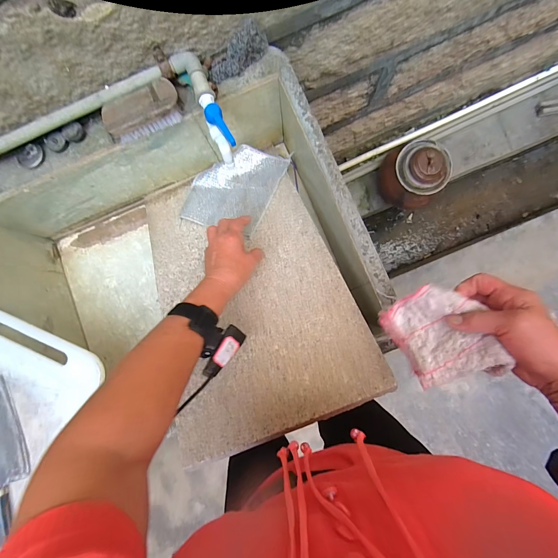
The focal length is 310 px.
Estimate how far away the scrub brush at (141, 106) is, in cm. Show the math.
Edge pixels: (105, 128), (178, 96)
Physical size across the view ≈ 13.3 cm
Apparent size = sqrt((178 - 105)^2 + (128 - 96)^2) = 80 px
Distance = focal length * physical size / apparent size = 310 * 13.3 / 80 = 51.5 cm
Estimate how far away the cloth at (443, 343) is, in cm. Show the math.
Edge pixels: (422, 286), (474, 374)
Physical size across the view ≈ 11.6 cm
Apparent size = sqrt((474 - 422)^2 + (374 - 286)^2) = 102 px
Distance = focal length * physical size / apparent size = 310 * 11.6 / 102 = 35.3 cm
